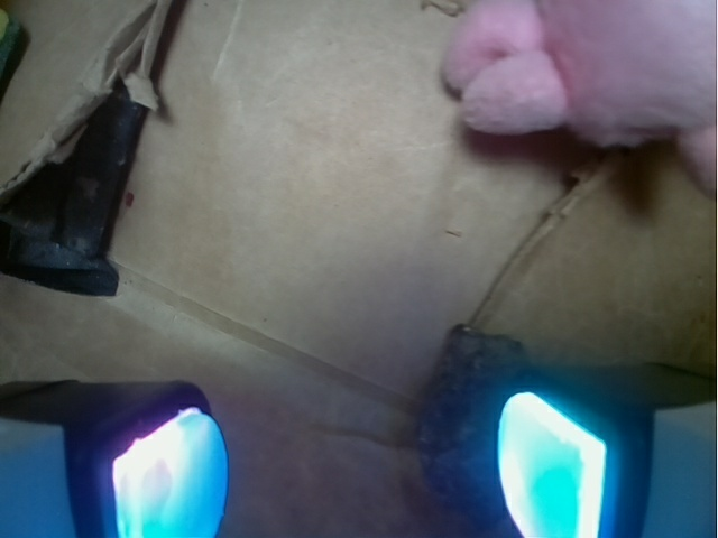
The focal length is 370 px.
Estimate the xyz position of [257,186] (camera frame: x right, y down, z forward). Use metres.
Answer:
(-0.021, -0.022, 0.093)

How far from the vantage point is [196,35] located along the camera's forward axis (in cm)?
8.7

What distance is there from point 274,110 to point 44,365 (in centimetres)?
10.6

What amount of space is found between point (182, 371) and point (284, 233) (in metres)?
0.051

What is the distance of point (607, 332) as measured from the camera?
0.091 m

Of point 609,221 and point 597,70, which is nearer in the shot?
point 597,70

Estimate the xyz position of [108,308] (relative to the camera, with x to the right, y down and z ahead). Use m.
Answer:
(-0.068, 0.010, 0.105)

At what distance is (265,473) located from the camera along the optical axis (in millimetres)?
108

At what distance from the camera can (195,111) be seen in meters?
0.091

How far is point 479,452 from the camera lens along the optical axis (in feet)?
0.242

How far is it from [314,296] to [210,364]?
0.037 m

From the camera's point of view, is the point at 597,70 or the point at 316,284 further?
the point at 316,284

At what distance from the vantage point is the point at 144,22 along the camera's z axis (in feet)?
0.276

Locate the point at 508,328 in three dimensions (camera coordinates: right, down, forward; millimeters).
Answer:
(43, 14, 94)

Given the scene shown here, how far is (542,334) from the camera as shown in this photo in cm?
9.3

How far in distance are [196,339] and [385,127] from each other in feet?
0.249

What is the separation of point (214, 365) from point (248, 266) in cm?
3.1

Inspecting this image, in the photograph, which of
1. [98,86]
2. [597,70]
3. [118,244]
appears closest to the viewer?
[597,70]

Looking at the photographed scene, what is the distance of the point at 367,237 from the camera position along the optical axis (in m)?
0.093

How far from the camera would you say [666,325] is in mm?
89

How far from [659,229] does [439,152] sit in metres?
0.058

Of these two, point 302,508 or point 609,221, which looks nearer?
point 609,221

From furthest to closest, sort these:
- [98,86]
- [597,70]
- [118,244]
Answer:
[118,244] > [98,86] > [597,70]
